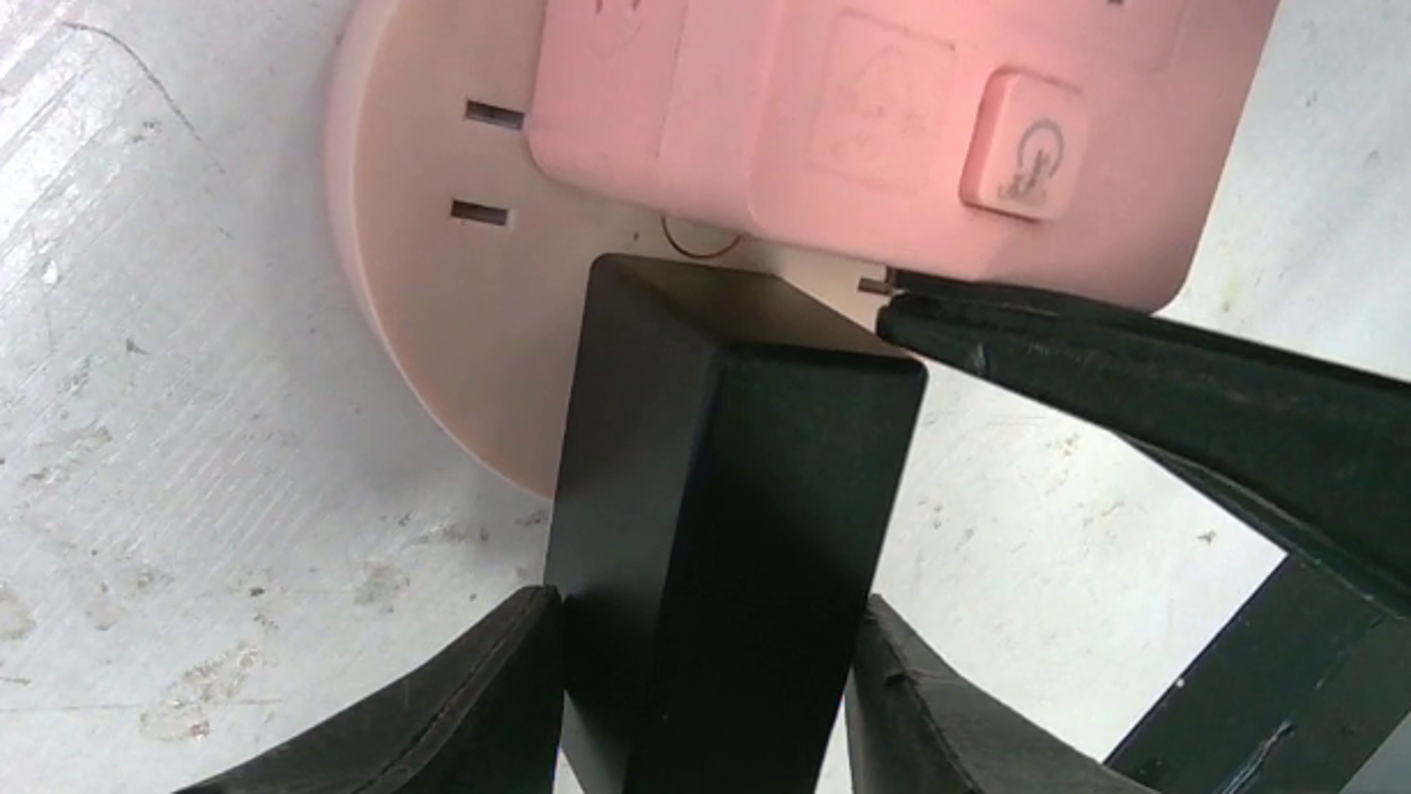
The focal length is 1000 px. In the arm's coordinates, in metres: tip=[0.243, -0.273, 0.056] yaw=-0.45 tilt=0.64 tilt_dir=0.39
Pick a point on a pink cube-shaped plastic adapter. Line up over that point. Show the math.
Pink cube-shaped plastic adapter: pixel (935, 104)
Going straight down, the gripper lands at: (703, 611)
Offset right in the image: about 0.005 m
Offset up in the image: about 0.072 m
Image right, in the arm's axes = (cos(yaw), sin(yaw)) = (cos(-0.45), sin(-0.45)) = (0.900, -0.435)
Image up, in the arm's axes = (-sin(yaw), cos(yaw)) = (0.435, 0.900)
Move = offset right * image right + offset up * image up = 0.005 * (0.900, -0.435) + 0.072 * (0.435, 0.900) = (0.036, 0.063) m
Target = tip + move = (0.243, -0.273) + (0.036, 0.063) = (0.279, -0.210) m
Length of the move = sqrt(0.036^2 + 0.063^2) = 0.073 m
Lined up to begin with (within 0.02 m)? 0.073 >= 0.02, so no
